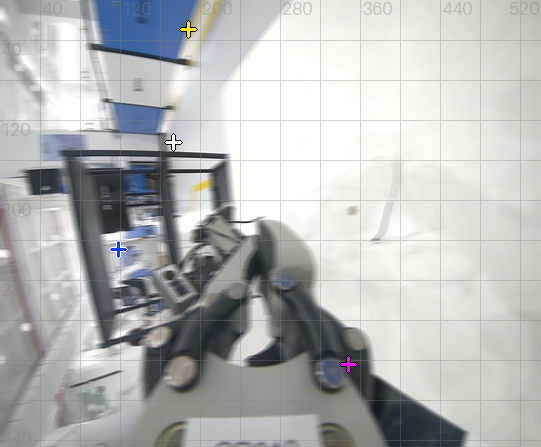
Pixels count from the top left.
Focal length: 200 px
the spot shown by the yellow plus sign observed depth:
1.92 meters
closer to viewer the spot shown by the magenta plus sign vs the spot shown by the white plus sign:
The spot shown by the magenta plus sign
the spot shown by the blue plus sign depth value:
3.45 meters
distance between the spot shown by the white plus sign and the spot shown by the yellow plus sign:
1.83 meters
